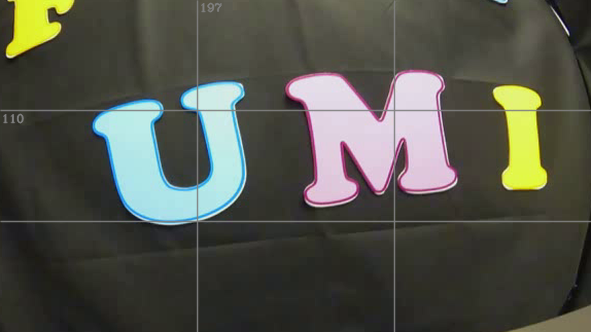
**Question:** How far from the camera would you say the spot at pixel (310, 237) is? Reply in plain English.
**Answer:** From where the picture was taken, the spot at pixel (310, 237) is about 709 millimetres away.

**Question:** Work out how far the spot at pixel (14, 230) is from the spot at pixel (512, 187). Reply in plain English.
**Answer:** The direct distance between the spot at pixel (14, 230) and the spot at pixel (512, 187) works out to 1267 millimetres.

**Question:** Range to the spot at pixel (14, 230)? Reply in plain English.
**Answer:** The depth at the spot at pixel (14, 230) is 615 millimetres.

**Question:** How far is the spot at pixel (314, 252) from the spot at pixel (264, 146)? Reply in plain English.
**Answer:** The spot at pixel (314, 252) and the spot at pixel (264, 146) sit about 281 millimetres from each other.

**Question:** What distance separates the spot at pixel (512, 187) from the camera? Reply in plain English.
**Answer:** From where the picture was taken, the spot at pixel (512, 187) is about 747 millimetres away.

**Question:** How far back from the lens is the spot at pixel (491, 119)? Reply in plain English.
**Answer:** In camera coordinates, the spot at pixel (491, 119) has a depth of 736 millimetres.

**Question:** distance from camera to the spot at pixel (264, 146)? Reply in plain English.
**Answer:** The spot at pixel (264, 146) sits 696 millimetres from the camera.

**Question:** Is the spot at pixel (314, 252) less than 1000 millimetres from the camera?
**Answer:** Yes.

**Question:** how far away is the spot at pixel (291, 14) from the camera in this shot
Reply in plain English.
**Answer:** The distance from the camera to the spot at pixel (291, 14) is 693 millimetres.

